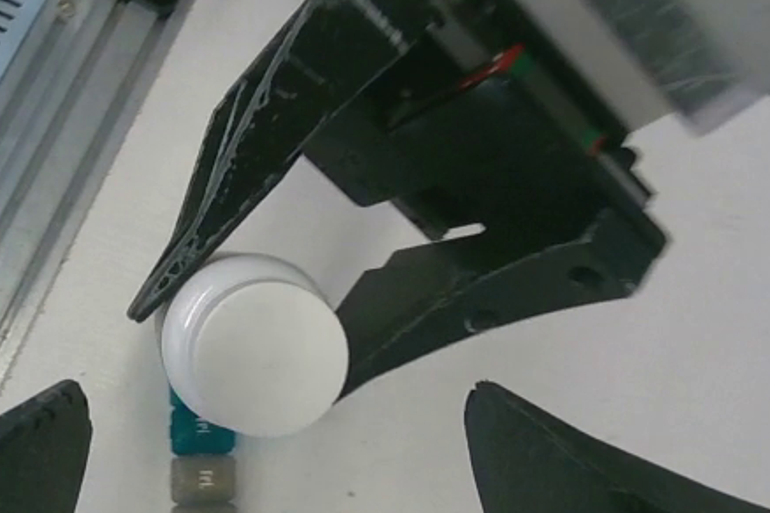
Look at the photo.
- the white bottle axial distance ahead of gripper: 20 millimetres
- L/R offset from the jaws to the white bottle: 7 millimetres to the left
